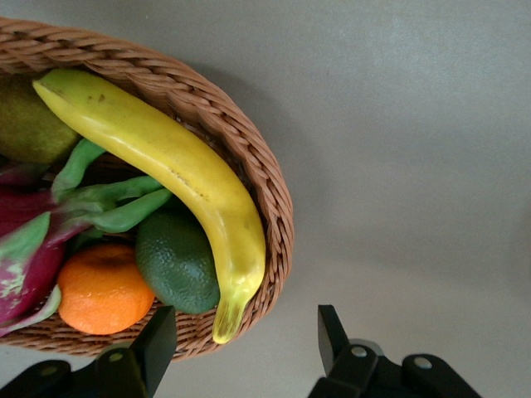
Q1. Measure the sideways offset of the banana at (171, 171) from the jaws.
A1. 49 millimeters left

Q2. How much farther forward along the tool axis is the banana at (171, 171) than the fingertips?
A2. 46 millimeters

